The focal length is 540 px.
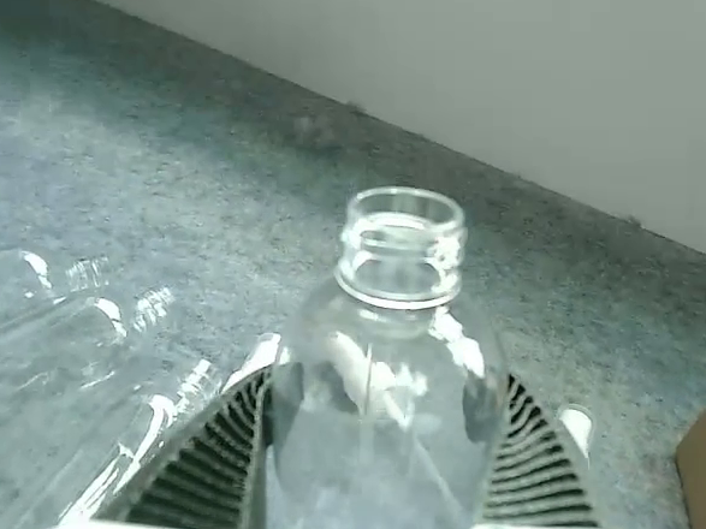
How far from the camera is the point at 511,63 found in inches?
15.72

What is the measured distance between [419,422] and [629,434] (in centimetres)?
19.8

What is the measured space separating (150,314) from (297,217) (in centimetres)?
11.3

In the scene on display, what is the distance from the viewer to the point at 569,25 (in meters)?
0.369

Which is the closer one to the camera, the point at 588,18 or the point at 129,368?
the point at 129,368

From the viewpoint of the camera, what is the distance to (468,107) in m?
0.432

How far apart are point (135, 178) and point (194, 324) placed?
0.129 meters

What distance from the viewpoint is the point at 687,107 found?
358mm

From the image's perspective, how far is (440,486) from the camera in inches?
3.77

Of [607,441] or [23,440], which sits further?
[607,441]

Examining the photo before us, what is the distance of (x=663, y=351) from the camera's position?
298 millimetres

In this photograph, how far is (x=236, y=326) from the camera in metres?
0.257

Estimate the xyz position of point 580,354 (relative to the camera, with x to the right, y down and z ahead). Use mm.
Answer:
(121, 48, 284)

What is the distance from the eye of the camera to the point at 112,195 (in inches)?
12.54

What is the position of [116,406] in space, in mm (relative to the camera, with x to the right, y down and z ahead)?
(-92, 55, 214)

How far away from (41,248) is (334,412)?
0.767ft

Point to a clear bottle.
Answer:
[387,375]

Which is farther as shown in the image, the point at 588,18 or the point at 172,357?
the point at 588,18
